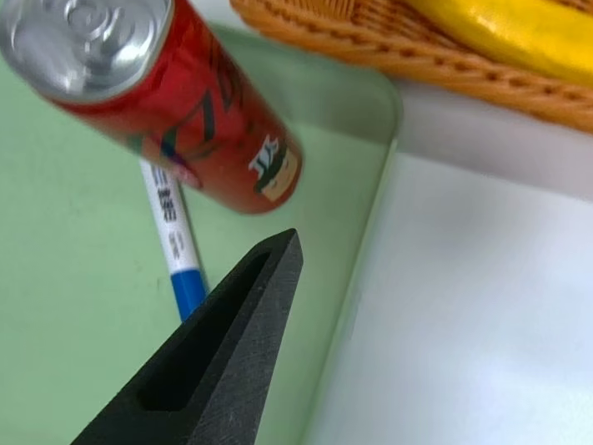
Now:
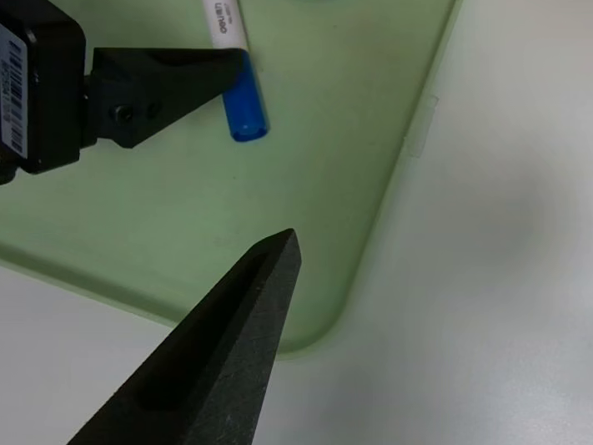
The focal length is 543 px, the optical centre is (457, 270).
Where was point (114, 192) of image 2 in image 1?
[91, 397]
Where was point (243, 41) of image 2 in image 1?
[195, 262]
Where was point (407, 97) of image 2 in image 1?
[337, 294]
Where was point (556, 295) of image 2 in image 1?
out of view
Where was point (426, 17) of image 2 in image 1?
[349, 225]
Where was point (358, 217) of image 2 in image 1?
[302, 401]
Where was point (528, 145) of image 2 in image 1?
[441, 326]
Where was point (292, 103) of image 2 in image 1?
hidden
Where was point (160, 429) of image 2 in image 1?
on the gripper
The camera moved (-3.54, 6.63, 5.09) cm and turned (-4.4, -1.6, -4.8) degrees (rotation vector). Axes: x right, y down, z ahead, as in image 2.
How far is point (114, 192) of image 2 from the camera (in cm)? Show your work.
Same point in image 1: (91, 397)
Lens distortion: small
Corrected for the turn = (91, 397) rotated by (4.4, 1.6, 4.8) degrees = (110, 323)
Shift in y = 323 - 192 = 131 px
Pixels from centre = 323 - 270 = 53 px
Depth = (focal length × move down - pixels from centre × move ahead) / shift = (543 × 6.63 - 53 × 5.09) / 131 = (3600.09 - 269.77) / 131 = 3330.32 / 131 = 25.4 cm
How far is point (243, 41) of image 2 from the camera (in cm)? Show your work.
Same point in image 1: (195, 262)
Lens distortion: small
Corrected for the turn = (195, 262) rotated by (4.4, 1.6, 4.8) degrees = (215, 199)
Shift in y = 199 - 41 = 158 px
Pixels from centre = 199 - 270 = -71 px
Depth = (focal length × move down - pixels from centre × move ahead) / shift = (543 × 6.63 - (-71) × 5.09) / 158 = (3600.09 - (-361.39)) / 158 = 3961.48 / 158 = 25.1 cm
